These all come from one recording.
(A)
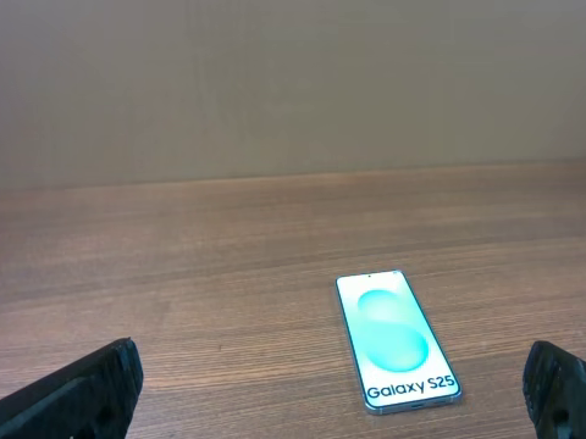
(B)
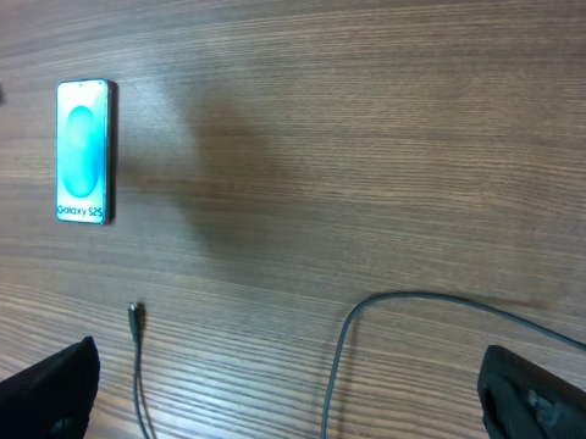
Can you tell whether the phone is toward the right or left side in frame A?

right

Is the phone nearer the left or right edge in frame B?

left

